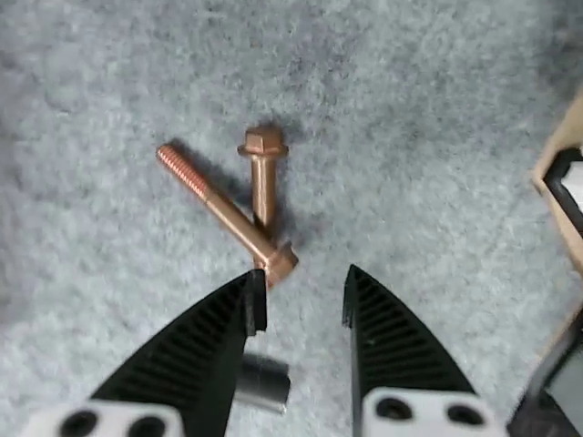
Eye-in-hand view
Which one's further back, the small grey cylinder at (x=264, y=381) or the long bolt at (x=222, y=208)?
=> Farther: the small grey cylinder
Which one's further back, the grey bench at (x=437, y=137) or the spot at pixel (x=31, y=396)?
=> Farther: the spot at pixel (x=31, y=396)
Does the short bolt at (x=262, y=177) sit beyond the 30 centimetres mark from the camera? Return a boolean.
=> False
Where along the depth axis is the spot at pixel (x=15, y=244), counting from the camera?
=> Roughly 19.1 centimetres from the viewpoint.
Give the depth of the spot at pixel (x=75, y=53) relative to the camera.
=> 16.1 centimetres or so.
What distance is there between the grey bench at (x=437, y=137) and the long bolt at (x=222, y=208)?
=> ~9.1 centimetres
